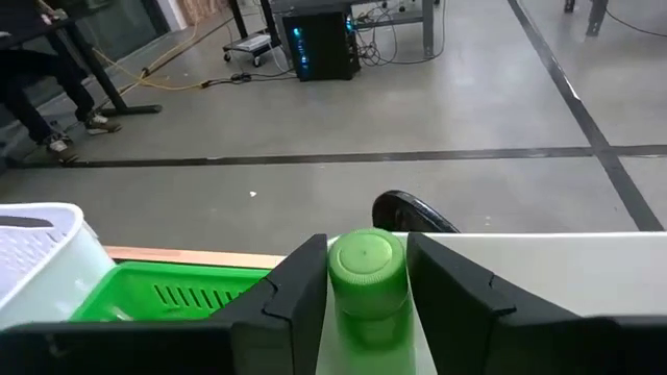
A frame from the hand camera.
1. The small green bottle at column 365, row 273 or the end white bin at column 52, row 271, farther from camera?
end white bin
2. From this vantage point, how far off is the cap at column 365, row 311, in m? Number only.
0.1
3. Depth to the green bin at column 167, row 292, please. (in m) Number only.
0.2
